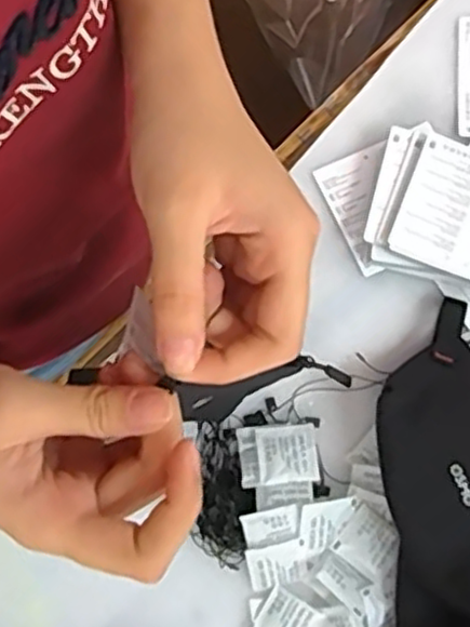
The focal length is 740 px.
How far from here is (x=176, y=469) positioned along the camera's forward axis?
0.819ft

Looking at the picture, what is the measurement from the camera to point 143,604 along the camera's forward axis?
0.522 meters

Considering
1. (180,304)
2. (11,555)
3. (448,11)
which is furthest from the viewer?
(448,11)

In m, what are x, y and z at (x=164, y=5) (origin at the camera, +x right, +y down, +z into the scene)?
(-0.027, -0.116, 0.276)

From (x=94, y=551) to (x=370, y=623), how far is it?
321mm

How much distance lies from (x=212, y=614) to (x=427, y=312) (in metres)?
0.269

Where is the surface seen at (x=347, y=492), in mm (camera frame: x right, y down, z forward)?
(78, 126, 532)

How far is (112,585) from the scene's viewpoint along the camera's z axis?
0.525 metres

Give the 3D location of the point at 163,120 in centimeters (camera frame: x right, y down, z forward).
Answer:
(-2.5, -6.7, 25.6)

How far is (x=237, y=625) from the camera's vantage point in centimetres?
51.9

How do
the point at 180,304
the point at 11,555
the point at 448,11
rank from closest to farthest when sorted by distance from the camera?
1. the point at 180,304
2. the point at 11,555
3. the point at 448,11

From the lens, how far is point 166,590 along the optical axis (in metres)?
0.525

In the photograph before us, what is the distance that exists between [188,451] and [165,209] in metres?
0.083

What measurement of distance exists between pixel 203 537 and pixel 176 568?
34 mm

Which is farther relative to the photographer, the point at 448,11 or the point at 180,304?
the point at 448,11

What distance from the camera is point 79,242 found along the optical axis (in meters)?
0.352

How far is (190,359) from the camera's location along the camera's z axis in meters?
0.262

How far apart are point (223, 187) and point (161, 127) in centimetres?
3.1

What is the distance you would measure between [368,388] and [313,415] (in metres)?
0.044

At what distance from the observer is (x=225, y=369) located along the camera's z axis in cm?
26.7

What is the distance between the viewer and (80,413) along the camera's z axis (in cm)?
25.5
